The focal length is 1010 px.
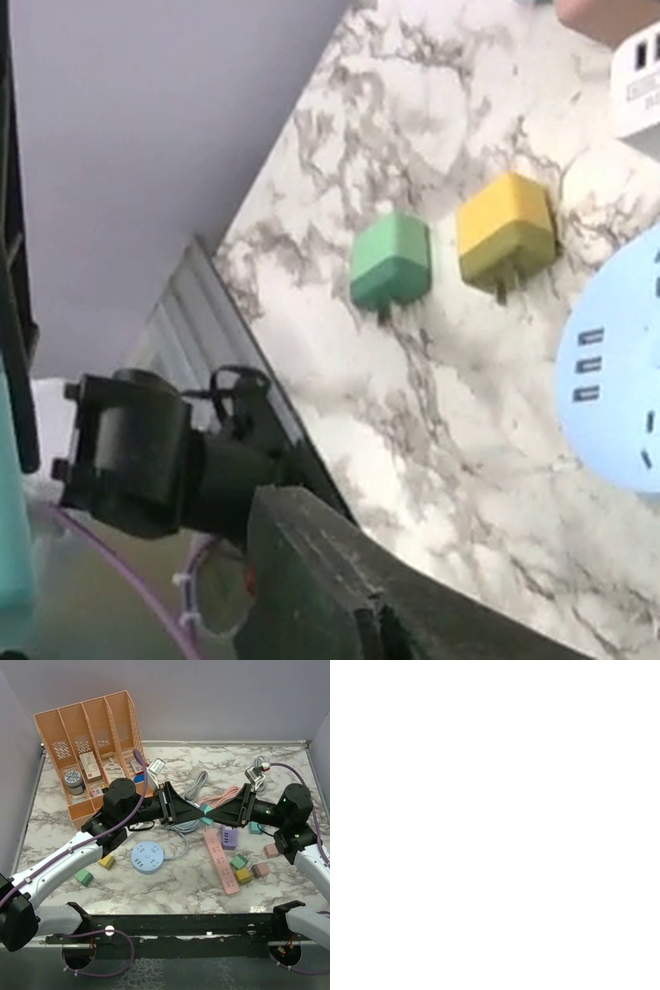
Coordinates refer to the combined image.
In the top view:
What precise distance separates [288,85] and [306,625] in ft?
2.426

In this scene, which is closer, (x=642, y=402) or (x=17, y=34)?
(x=642, y=402)

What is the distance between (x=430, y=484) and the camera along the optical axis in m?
0.540

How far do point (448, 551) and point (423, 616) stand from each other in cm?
42.8

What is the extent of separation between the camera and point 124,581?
795 millimetres

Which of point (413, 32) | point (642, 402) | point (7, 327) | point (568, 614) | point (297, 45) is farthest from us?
point (297, 45)

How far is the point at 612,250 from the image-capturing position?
1.602 ft

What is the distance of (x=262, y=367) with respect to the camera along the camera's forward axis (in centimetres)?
70.9

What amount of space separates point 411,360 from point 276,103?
325 mm

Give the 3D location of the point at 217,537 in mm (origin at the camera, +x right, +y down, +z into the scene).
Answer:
(-77, 142, 688)

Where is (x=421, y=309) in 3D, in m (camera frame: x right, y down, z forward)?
(0.047, -0.011, 0.588)

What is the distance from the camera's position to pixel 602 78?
20.77 inches

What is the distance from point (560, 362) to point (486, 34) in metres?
0.246

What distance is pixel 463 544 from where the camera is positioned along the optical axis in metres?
0.507

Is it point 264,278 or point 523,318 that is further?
point 264,278

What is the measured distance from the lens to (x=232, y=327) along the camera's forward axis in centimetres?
76.7

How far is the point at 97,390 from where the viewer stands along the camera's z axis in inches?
22.12

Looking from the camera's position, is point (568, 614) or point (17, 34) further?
point (17, 34)

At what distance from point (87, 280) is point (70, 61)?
18.8 centimetres

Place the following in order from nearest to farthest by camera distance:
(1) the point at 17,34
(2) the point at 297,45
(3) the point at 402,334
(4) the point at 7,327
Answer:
(4) the point at 7,327 < (3) the point at 402,334 < (1) the point at 17,34 < (2) the point at 297,45

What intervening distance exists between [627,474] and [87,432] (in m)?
0.291

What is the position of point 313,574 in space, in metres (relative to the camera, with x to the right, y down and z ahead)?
(-0.002, 0.027, 0.114)

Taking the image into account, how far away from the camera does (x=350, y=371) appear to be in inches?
24.67
